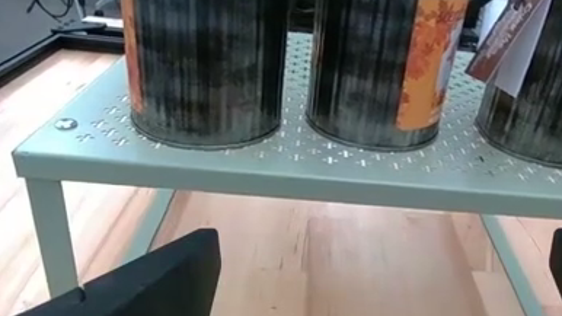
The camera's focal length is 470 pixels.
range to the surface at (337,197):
8.5 inches
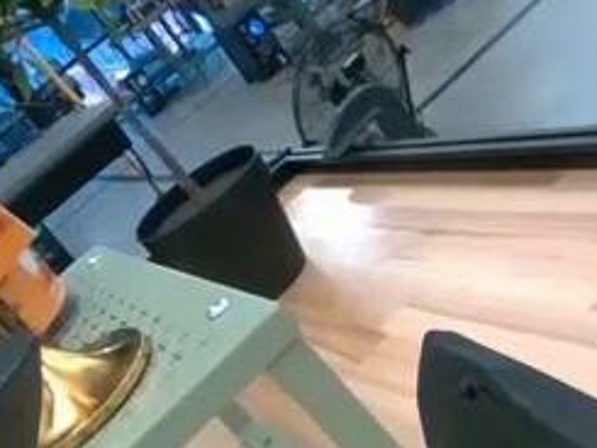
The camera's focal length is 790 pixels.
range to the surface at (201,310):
10.7 inches
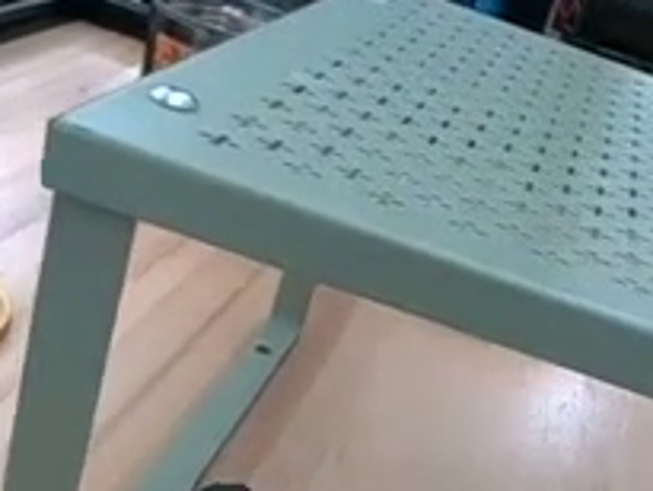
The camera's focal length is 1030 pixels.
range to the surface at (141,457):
14.5 inches
